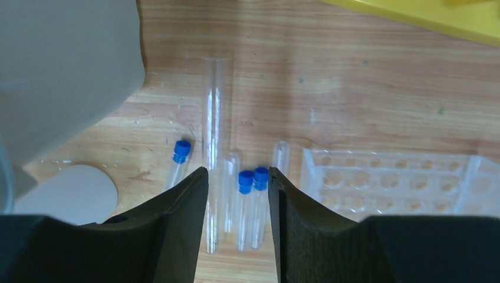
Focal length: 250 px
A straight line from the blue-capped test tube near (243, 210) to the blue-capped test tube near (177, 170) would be 70 millimeters long.
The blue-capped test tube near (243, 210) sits 233 millimeters from the camera.
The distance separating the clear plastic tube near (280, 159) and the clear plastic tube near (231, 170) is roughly 44 millimeters.
